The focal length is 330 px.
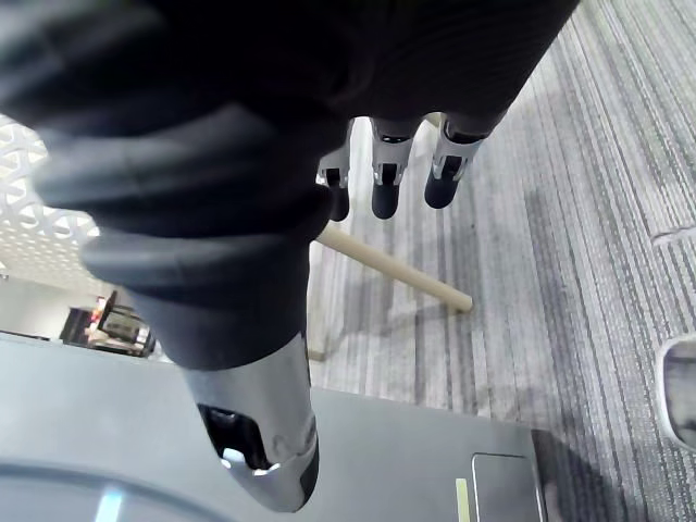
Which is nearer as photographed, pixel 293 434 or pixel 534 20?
pixel 534 20

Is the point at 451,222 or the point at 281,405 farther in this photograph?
the point at 451,222

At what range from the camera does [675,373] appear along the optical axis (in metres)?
0.27

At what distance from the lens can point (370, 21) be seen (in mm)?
44

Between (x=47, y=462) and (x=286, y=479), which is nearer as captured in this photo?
(x=286, y=479)

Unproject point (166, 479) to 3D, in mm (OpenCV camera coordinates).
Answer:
(-85, 102, 160)

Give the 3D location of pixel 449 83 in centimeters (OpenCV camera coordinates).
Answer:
(2.2, -3.9, 6.7)

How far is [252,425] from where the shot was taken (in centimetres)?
7.1

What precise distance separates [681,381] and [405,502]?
0.816 ft

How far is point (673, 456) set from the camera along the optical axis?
0.25m

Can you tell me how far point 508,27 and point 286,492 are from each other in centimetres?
11.3

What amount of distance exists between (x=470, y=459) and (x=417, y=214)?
17.39 inches

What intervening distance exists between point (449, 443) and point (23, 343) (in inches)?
11.95

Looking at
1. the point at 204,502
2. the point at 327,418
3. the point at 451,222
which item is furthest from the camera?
the point at 451,222

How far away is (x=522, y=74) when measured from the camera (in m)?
0.07

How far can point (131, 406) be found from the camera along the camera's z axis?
0.551 ft

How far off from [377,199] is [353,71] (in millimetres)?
135

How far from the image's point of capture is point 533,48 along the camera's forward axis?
0.07m

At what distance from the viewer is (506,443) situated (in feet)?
1.06

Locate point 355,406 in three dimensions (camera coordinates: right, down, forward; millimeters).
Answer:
(11, 101, 248)

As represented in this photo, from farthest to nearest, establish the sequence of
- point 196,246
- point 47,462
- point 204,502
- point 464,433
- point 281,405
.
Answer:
point 464,433 > point 204,502 > point 47,462 > point 281,405 > point 196,246

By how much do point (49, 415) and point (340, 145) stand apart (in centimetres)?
18.4

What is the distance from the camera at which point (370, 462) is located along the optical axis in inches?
9.06
